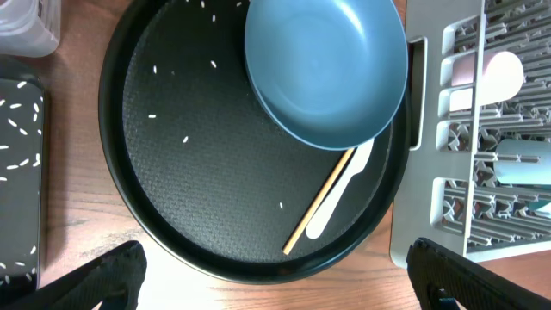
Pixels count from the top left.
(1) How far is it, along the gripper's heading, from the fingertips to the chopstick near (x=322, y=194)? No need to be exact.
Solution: 0.21 m more.
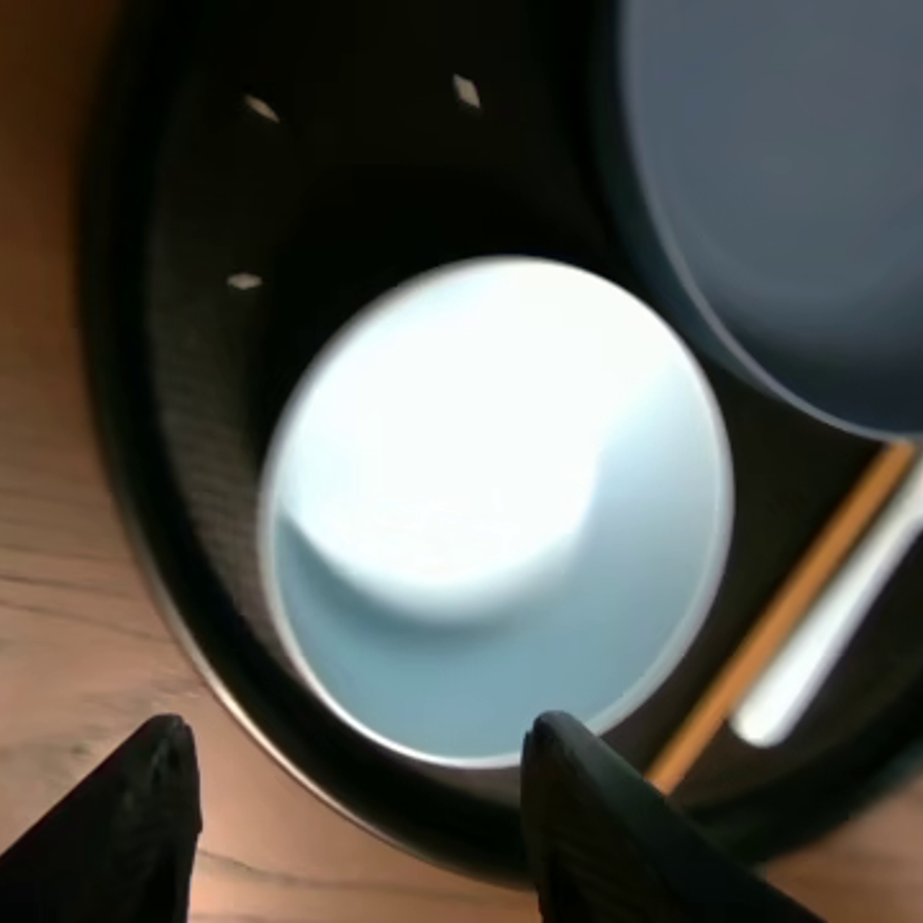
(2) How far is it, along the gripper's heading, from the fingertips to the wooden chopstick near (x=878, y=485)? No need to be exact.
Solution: 0.18 m more.
